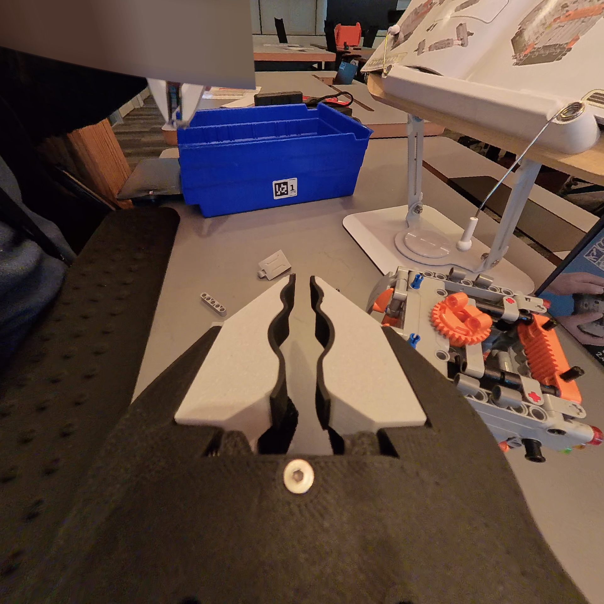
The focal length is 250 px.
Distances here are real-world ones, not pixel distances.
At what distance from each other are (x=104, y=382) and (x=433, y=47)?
1.338ft

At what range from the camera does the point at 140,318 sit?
25.1 cm

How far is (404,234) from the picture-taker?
0.365 metres

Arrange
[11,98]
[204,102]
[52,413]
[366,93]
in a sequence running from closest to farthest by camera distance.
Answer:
[52,413] → [11,98] → [204,102] → [366,93]

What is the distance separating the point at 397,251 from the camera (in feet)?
1.136

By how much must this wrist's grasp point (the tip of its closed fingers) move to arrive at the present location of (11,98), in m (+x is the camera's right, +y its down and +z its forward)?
(-0.344, -0.226, 0.147)

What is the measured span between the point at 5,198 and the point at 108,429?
0.228 m

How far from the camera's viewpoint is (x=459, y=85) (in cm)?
20.2

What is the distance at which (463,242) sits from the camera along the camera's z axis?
195 millimetres

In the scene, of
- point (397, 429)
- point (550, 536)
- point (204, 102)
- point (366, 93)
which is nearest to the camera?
point (397, 429)

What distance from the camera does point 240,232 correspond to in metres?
0.378

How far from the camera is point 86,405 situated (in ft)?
0.613

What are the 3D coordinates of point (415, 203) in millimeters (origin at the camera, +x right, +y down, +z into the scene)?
(170, -148, 381)

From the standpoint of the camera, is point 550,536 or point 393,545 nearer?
point 393,545

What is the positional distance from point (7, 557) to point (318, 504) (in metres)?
0.204

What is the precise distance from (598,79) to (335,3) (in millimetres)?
6465

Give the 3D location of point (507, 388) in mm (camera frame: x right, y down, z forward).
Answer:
(89, 38, 110)

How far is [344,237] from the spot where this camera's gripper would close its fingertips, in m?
0.242

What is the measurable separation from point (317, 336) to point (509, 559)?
0.266 ft

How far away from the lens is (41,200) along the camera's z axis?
321 millimetres

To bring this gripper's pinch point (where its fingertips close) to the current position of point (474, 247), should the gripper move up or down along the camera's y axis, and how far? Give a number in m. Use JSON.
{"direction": "up", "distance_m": 0.061}

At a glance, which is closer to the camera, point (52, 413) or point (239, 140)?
point (52, 413)

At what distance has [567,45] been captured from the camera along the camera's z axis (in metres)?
0.170

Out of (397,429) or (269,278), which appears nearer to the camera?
(397,429)

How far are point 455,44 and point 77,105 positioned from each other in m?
0.436

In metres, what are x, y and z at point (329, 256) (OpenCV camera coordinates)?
(0.037, -0.061, 0.342)

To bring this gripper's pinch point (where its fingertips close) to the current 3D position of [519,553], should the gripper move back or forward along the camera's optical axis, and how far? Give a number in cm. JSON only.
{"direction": "back", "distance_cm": 10.9}
